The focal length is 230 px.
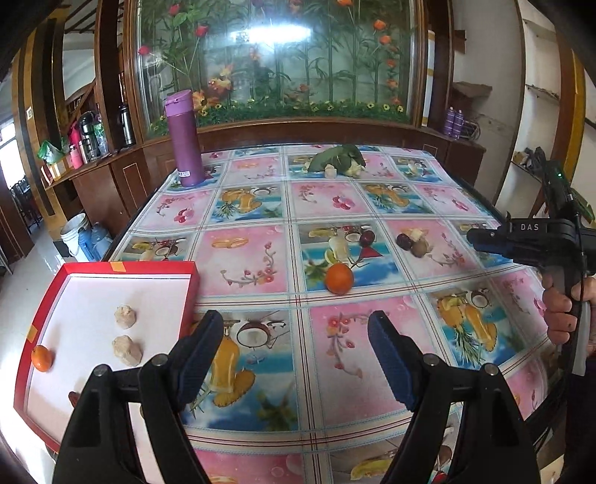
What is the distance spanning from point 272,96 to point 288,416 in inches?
55.80

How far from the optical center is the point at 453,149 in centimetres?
113.5

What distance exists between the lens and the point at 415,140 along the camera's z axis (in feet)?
4.053

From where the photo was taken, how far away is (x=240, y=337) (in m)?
0.210

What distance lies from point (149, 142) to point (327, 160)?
1.227 meters

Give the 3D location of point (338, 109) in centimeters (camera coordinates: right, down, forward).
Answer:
(25.6, -85.3, 117.2)

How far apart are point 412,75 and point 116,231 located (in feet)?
7.511

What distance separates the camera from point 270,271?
0.277m

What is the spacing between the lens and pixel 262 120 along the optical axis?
1.132 m

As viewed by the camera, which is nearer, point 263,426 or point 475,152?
point 263,426

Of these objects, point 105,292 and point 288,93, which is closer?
point 105,292

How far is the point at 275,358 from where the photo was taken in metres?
0.194

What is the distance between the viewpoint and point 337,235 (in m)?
0.324

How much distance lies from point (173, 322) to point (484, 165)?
195.1 cm

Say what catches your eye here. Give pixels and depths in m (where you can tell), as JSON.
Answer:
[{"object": "purple flask", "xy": [184, 140], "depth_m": 0.403}, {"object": "counter", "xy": [257, 261], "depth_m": 0.291}, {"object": "small orange", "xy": [42, 358]}]

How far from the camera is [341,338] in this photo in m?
0.208

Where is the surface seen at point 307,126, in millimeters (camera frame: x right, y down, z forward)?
(66, -706, 1157)

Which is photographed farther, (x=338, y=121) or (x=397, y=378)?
(x=338, y=121)
